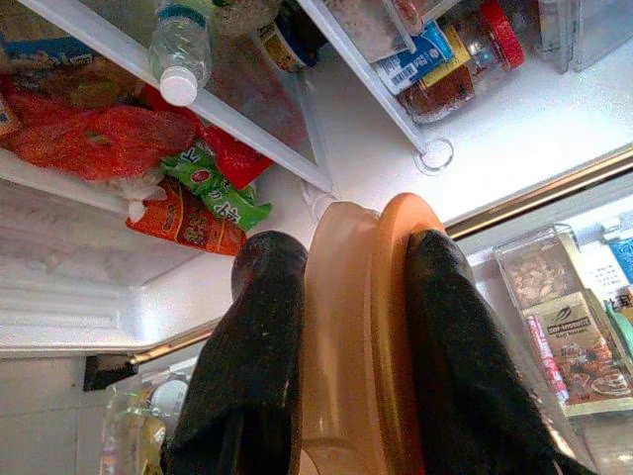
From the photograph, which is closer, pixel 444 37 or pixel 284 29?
pixel 444 37

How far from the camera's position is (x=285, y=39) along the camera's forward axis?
628 millimetres

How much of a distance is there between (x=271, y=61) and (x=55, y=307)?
558 millimetres

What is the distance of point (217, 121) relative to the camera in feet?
1.327

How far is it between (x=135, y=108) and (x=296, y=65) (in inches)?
12.07

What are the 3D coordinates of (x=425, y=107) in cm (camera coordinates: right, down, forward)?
(12.9, -16.4, 49.6)

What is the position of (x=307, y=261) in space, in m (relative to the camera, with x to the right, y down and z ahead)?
(-0.003, 0.005, 0.088)

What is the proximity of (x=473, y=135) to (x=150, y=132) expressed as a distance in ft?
1.341

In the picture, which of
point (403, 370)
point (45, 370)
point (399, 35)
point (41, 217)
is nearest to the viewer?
point (403, 370)

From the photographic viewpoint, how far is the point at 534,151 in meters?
0.487

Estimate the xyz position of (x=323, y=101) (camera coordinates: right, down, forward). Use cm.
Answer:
(0.2, -22.3, 64.6)

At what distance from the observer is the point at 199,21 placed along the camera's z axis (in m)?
0.370

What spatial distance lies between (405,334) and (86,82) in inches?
21.70

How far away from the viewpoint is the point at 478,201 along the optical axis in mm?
517

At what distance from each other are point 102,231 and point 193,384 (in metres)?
0.642

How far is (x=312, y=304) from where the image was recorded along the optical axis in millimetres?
78

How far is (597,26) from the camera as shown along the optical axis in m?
0.445

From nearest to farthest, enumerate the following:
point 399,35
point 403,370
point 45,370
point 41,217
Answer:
point 403,370 < point 399,35 < point 41,217 < point 45,370

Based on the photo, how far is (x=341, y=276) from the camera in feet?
0.262

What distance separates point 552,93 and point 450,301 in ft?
1.717

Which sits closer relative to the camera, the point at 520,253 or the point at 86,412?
the point at 520,253

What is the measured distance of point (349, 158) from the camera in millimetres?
608

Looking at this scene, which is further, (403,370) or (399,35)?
(399,35)
